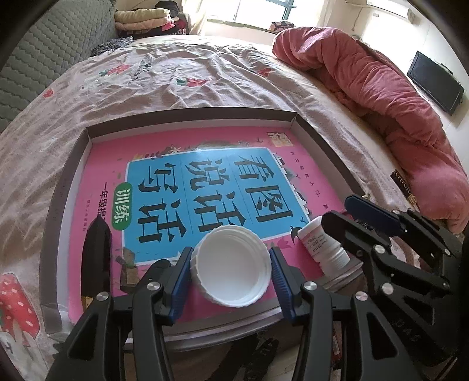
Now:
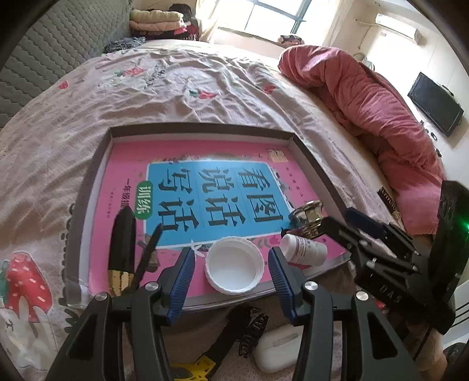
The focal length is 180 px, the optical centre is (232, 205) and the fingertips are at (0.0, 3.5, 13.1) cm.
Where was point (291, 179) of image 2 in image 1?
[298, 165]
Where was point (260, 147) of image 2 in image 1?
[258, 130]
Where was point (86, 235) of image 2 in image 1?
[64, 252]
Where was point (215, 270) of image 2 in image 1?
[210, 282]
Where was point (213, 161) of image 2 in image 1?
[203, 151]
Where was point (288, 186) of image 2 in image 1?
[295, 173]
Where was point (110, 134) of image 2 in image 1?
[87, 134]
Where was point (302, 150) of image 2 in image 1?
[307, 131]
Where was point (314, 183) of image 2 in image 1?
[326, 168]
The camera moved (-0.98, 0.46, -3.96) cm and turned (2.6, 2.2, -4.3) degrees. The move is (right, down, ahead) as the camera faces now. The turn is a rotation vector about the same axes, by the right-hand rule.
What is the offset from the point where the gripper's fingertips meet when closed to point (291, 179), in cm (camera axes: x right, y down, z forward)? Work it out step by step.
In image 1: (298, 165)
Lens distortion: small
Without the rotation = (298, 165) rotated by (-2.6, -2.2, 4.3) degrees = (292, 179)
Parallax in x = 292 - 291 = 1 px, too small to triangulate
Estimated depth: about 25.3 cm
Right of the camera: about 8.7 cm
Down from the camera: about -3.8 cm
Offset = (right, down, depth) - fingertips = (8.7, -3.8, 25.3) - (0.0, 3.5, 13.1) = (8.7, -7.3, 12.2) cm
Is that point where the fingertips would close? no
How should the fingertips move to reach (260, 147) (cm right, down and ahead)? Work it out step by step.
In image 1: (258, 130)
Lens distortion: small
Without the rotation = (258, 130) rotated by (-2.6, -2.2, 4.3) degrees = (256, 142)
Parallax in y = 142 - 147 = -5 px, too small to triangulate
Estimated depth: about 28.1 cm
Right of the camera: about 4.4 cm
Down from the camera: about -9.5 cm
Offset = (right, down, depth) - fingertips = (4.4, -9.5, 28.1) - (0.0, 3.5, 13.1) = (4.4, -13.0, 15.0) cm
Is that point where the fingertips would close? no
